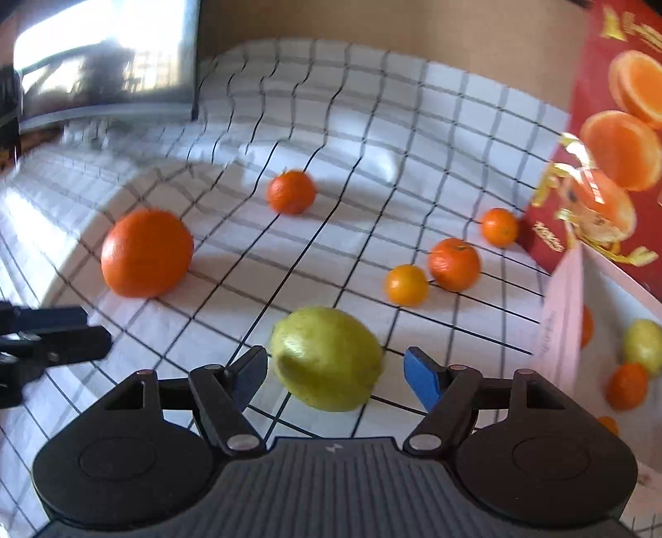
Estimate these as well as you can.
what is distance of point (303,302) to the camera
Options: 0.155m | 0.375m | 0.242m | 0.583m
Answer: 0.242m
At what distance from the camera does point (183,255) appear?
Options: 0.394m | 0.223m
Answer: 0.223m
If I drew a straight line from point (303,302) to point (252,435), how long would it be?
Options: 0.104m | 0.185m
Answer: 0.185m
How far would I have to move to get from point (471,362) to point (463,275) in a straight line?
Options: 0.039m | 0.132m | 0.021m | 0.072m
Answer: 0.072m
Work out which of point (463,275) and point (302,25) is closer to the camera.
Options: point (463,275) | point (302,25)
Answer: point (463,275)
From this vantage point, how far off is point (130,115)?
Options: 0.436m | 0.309m
Answer: 0.309m
